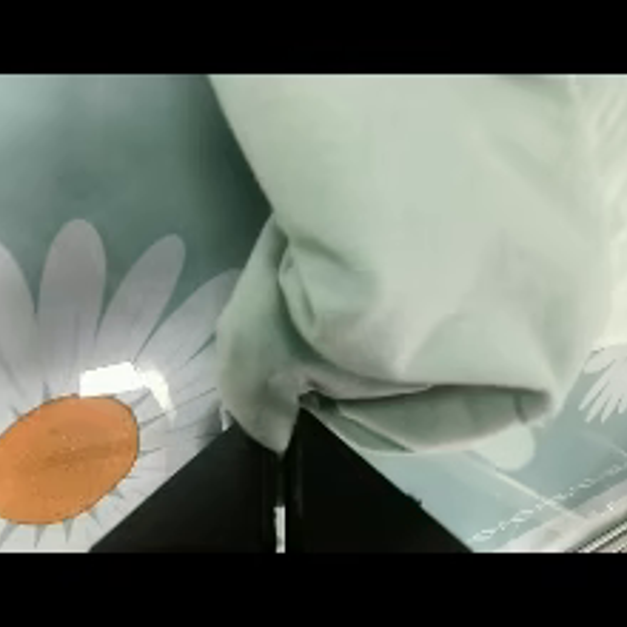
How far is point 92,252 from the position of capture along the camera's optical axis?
14.6 centimetres

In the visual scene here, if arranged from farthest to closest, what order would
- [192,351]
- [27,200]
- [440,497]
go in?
1. [440,497]
2. [192,351]
3. [27,200]

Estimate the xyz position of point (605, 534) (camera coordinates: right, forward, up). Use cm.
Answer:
(20.8, 49.2, -15.8)

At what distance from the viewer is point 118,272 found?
15.2cm

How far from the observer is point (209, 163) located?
0.15 meters

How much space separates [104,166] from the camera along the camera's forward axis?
0.460 ft

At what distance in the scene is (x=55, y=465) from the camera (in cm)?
16.3

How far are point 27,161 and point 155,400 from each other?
7.0 centimetres

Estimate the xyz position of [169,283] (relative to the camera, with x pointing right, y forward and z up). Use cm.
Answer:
(-3.4, 16.3, 0.7)

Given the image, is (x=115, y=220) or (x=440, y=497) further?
(x=440, y=497)

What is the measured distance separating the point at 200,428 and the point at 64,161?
8.5cm

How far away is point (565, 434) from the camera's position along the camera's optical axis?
14.01 inches

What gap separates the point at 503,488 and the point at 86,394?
9.48 inches

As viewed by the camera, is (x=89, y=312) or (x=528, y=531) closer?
(x=89, y=312)

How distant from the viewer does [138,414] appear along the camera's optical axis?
17.3cm

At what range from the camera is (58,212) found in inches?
5.42

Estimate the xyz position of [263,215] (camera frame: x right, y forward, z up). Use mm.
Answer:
(-12, 169, 24)

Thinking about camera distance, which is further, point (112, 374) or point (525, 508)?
point (525, 508)

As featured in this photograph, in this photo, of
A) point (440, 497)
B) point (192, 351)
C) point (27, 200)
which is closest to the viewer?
point (27, 200)

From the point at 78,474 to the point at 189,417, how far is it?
0.03m

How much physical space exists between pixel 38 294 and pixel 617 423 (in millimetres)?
353

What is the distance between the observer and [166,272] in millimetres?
161
